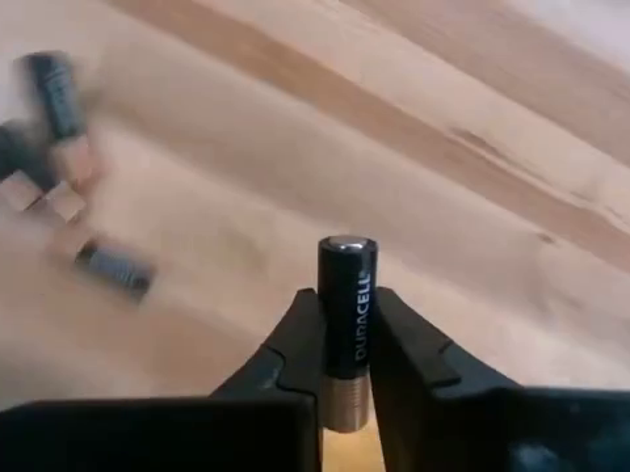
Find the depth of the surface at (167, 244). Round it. about 7 inches
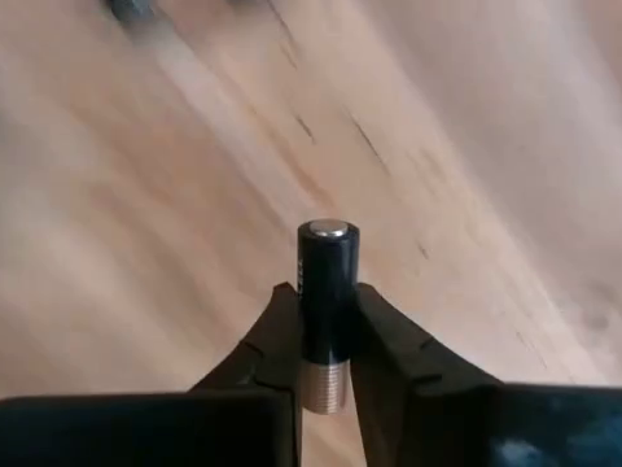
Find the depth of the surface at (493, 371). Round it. about 7 inches
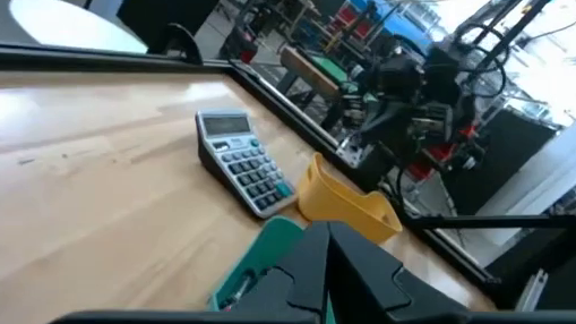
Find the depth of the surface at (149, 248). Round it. about 11 inches
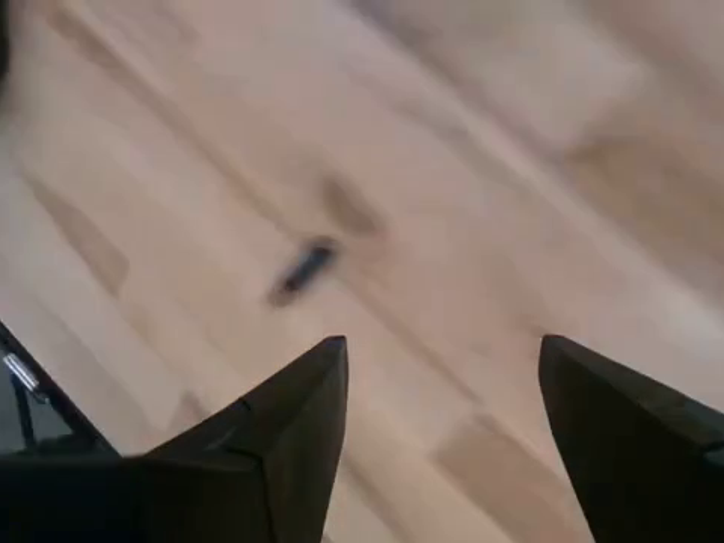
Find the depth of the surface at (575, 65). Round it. about 6 inches
